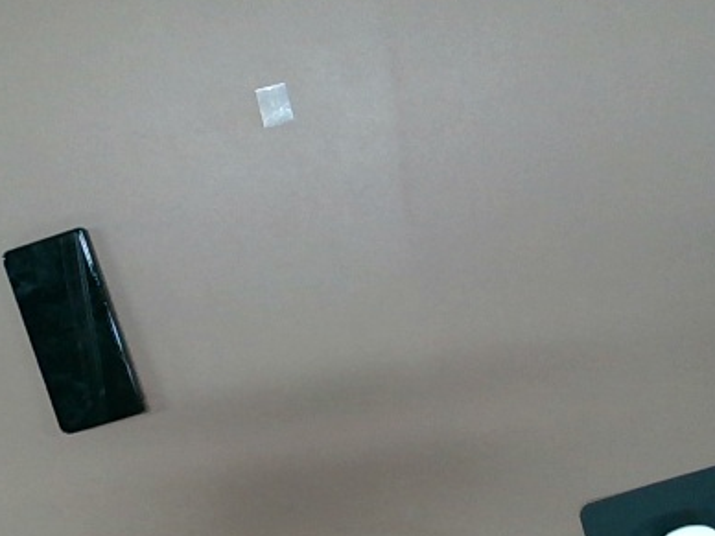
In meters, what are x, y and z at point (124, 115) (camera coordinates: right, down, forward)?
(-0.183, -0.119, 0.556)

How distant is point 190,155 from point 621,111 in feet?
1.10

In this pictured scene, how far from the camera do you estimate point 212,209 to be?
564 millimetres

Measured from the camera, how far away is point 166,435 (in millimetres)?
572

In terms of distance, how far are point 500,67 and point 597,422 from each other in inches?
11.57

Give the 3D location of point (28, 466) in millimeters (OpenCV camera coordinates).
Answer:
(-275, 166, 568)

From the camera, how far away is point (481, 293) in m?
0.58

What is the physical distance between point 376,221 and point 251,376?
16.0 centimetres

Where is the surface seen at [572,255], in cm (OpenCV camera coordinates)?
(16.9, -0.9, 57.9)

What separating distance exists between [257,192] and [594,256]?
0.27m

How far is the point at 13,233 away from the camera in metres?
0.56

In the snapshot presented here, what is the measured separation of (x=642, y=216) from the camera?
580 mm

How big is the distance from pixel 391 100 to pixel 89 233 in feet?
0.85

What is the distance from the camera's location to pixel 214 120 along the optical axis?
0.56 meters

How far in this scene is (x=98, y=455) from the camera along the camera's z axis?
57.0 centimetres

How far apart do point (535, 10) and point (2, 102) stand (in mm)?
418

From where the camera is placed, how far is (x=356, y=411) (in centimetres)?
57.8

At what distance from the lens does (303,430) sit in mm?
577
